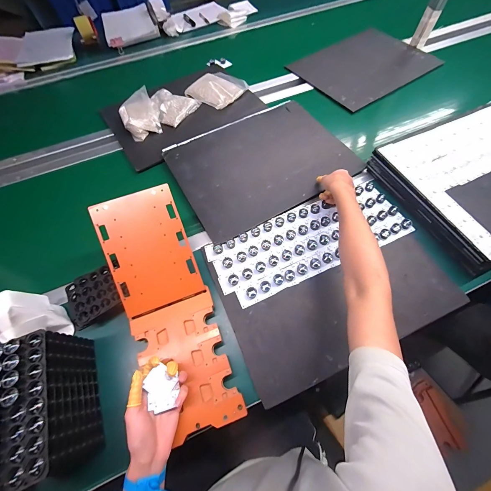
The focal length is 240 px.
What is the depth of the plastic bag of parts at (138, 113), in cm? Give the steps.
Edges: (134, 92), (160, 133)
True span ≈ 16.0 cm
Span in pixels = √((160 − 134)² + (133 − 92)²) = 49 px
Distance = focal length × true span / span in pixels = 240 × 16.0 / 49 = 78.4 cm
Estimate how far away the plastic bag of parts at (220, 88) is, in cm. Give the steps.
Edges: (184, 93), (248, 86)
True span ≈ 22.9 cm
Span in pixels = √((248 − 184)² + (93 − 86)²) = 64 px
Distance = focal length × true span / span in pixels = 240 × 22.9 / 64 = 85.9 cm
